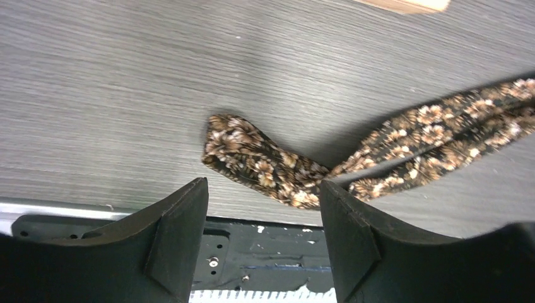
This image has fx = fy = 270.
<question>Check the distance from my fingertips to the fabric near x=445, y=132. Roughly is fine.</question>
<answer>24 cm</answer>
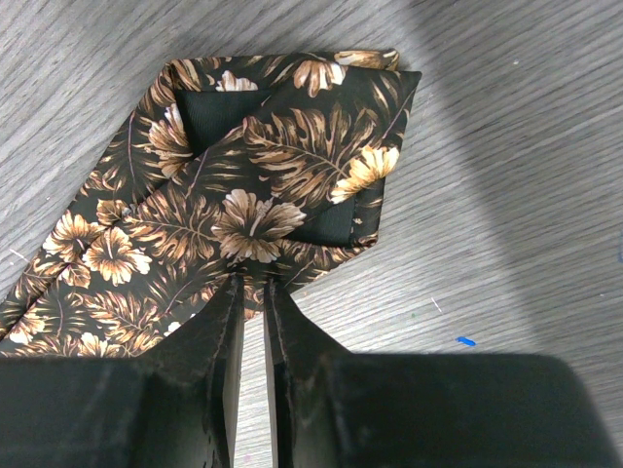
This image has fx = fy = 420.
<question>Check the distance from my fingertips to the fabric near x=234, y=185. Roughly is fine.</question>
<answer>4 cm</answer>
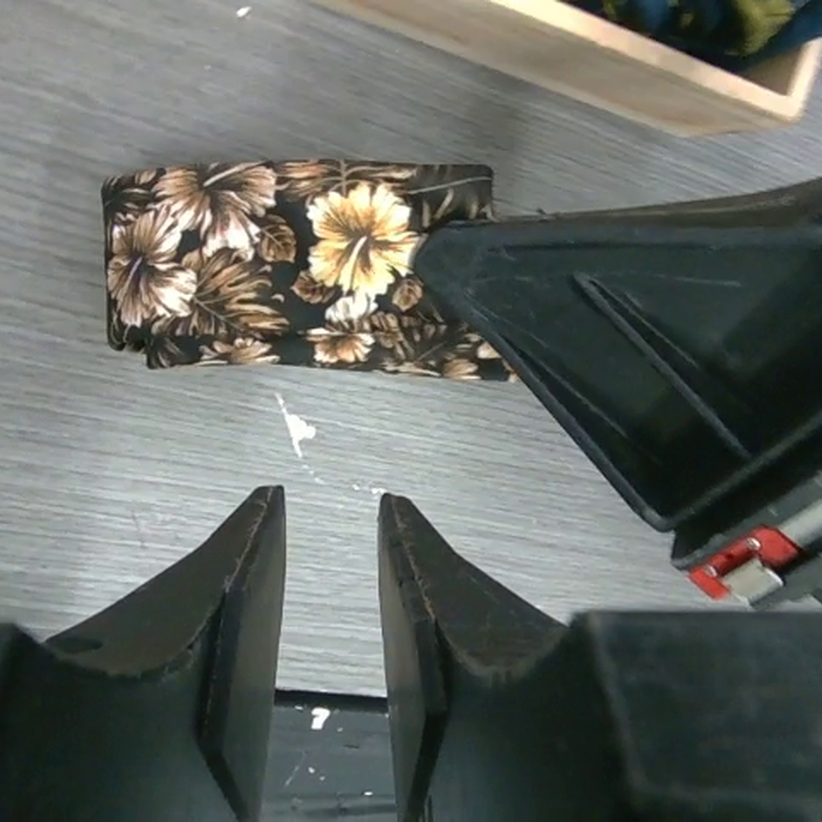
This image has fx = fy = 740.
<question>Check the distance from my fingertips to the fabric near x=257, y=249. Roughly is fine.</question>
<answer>6 cm</answer>
